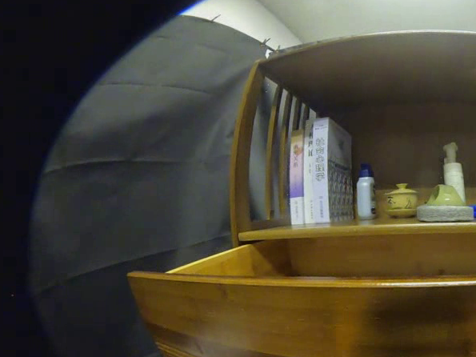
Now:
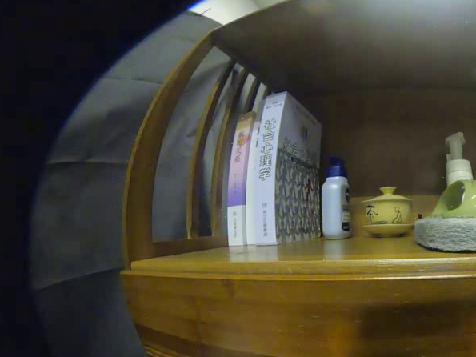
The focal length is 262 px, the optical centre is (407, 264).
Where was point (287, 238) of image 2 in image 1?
[335, 219]
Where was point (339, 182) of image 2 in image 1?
[368, 180]
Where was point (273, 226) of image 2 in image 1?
[327, 211]
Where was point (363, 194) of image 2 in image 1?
[385, 188]
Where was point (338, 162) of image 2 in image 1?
[366, 167]
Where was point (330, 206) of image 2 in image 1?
[362, 197]
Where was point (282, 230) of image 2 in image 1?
[332, 213]
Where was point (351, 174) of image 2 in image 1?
[376, 174]
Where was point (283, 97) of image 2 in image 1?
[326, 121]
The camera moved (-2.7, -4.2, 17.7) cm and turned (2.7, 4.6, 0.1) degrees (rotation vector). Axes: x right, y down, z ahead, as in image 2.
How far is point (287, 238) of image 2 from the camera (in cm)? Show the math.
Same point in image 1: (335, 219)
Lens distortion: too large to triangulate
Depth ≈ 32.9 cm
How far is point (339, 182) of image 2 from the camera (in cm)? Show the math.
Same point in image 1: (368, 180)
Lens distortion: too large to triangulate
Depth ≈ 35.6 cm
